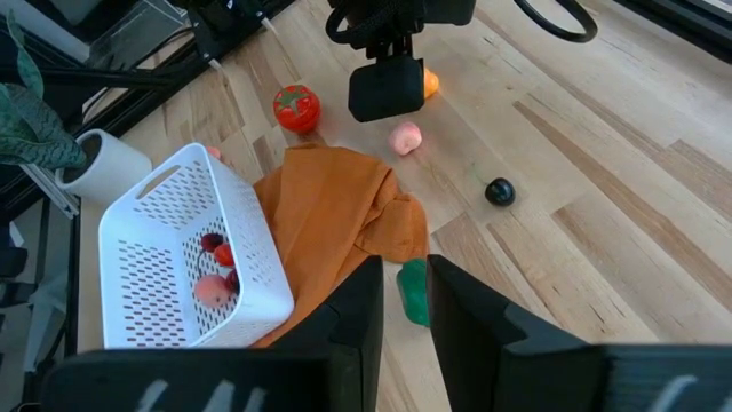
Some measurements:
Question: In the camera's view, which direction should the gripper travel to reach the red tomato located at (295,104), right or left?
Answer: Left.

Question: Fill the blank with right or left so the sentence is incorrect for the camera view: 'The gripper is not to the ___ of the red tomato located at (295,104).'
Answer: Right.

